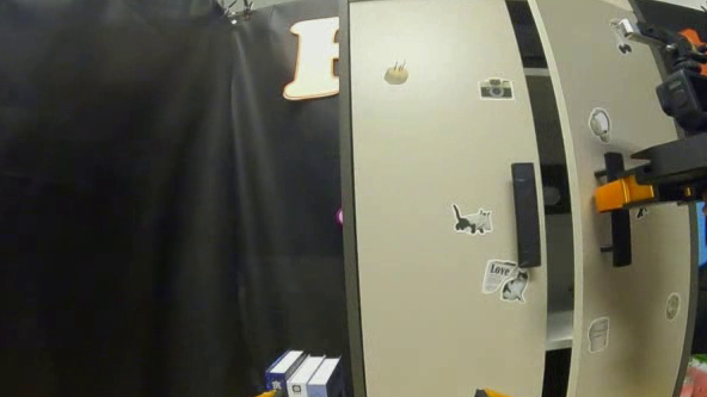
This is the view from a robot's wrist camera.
camera to the spot at pixel [597, 166] distance pls
Use inches. Answer: 13.8
camera to the spot at pixel [312, 235] distance pls
Use inches. Answer: 39.0
camera to the spot at pixel [165, 366] distance pls
Use inches. Answer: 24.8
camera to the spot at pixel [55, 221] distance pls
Use inches. Answer: 16.3
camera to the spot at pixel [487, 16] distance pls
Use inches. Answer: 20.0
camera to the spot at pixel [157, 333] distance pls
Use inches. Answer: 24.9
